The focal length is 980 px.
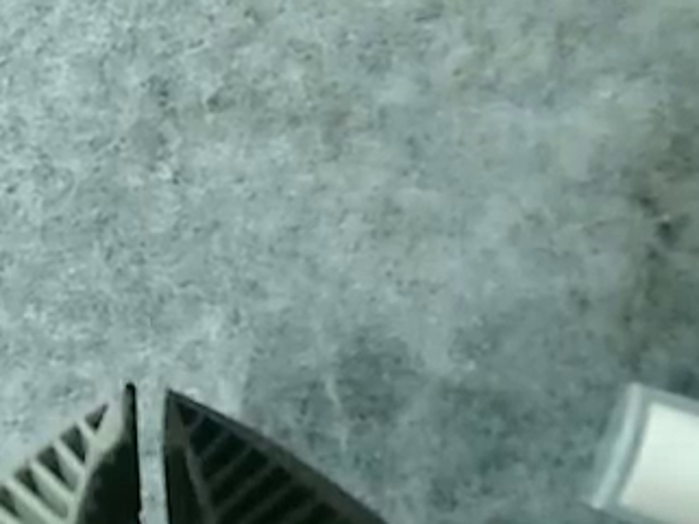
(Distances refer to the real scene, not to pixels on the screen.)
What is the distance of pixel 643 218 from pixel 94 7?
0.099 m

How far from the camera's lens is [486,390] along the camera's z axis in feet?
0.502

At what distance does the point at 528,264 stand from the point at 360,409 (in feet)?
0.112

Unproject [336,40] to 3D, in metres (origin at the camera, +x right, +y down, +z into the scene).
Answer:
(-0.002, -0.037, 0.165)

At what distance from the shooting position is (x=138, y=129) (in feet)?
0.549

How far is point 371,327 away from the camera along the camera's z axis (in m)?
0.157

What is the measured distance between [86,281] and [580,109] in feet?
0.278

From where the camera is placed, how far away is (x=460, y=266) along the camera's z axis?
0.156 m

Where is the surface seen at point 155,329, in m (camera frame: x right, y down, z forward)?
(-0.032, 0.011, 0.162)

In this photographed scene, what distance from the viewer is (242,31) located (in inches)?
6.59

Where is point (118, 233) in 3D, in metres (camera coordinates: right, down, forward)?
(-0.039, -0.005, 0.165)

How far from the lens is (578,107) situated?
0.158m

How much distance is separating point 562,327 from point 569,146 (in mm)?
28

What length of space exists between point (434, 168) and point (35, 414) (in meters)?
0.079

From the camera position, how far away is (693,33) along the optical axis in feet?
0.516

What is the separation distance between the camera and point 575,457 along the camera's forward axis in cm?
15.0

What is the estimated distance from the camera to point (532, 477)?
0.151 metres

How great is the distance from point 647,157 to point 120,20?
0.090m
